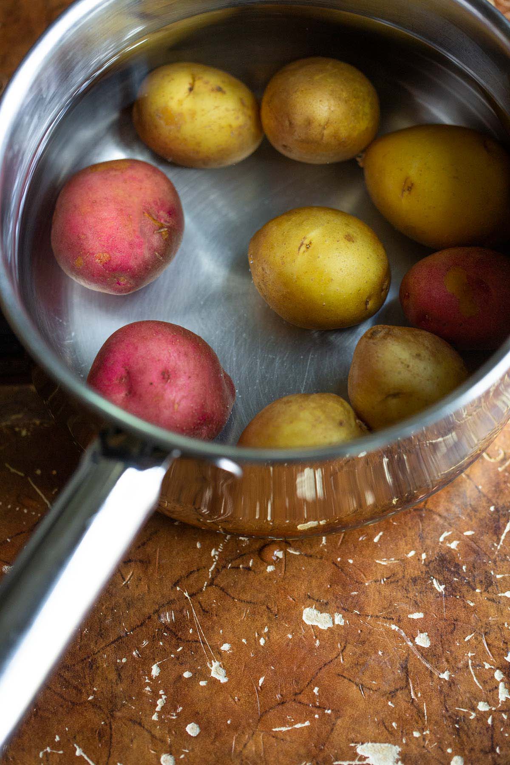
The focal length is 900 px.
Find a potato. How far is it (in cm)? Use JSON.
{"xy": [165, 378], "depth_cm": 32.7}
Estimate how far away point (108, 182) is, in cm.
35.9
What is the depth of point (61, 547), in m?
0.270
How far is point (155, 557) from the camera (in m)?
0.354
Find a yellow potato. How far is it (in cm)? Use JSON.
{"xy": [319, 267], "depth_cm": 34.5}
